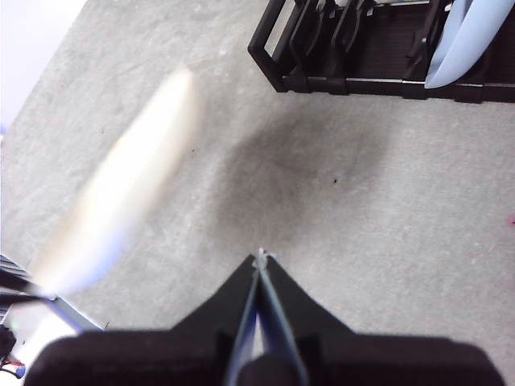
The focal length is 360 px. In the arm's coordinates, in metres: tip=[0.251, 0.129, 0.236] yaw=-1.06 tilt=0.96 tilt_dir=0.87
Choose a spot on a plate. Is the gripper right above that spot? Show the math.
Plate: pixel (121, 202)
Spot straight below the gripper: (377, 338)
Error right in the image: about -0.160 m
Error up in the image: about 0.089 m
Image right, in the arm's axes = (cos(yaw), sin(yaw)) = (cos(-1.06), sin(-1.06)) = (0.489, -0.872)
Image up, in the arm's axes = (-sin(yaw), cos(yaw)) = (0.872, 0.489)
Move = error right * image right + error up * image up = -0.160 * (0.489, -0.872) + 0.089 * (0.872, 0.489) = (-0.001, 0.183) m
Target = tip + move = (0.251, 0.129) + (-0.001, 0.183) = (0.250, 0.312) m
Length of the move = sqrt((-0.001)^2 + 0.183^2) = 0.183 m
Lined up (within 0.02 m)? 0.183 >= 0.02, so no
